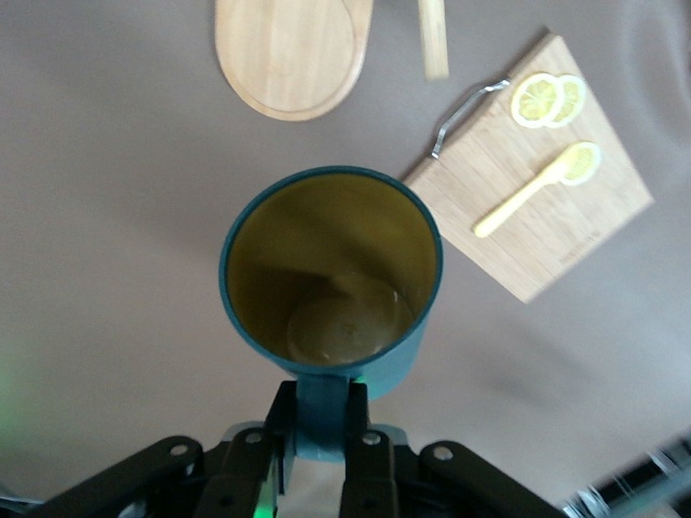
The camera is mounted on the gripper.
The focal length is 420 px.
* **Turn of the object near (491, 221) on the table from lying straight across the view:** 45°
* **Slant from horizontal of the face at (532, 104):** 3°
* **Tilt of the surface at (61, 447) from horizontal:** 0°
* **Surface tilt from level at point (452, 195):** 1°
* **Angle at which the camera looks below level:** 52°
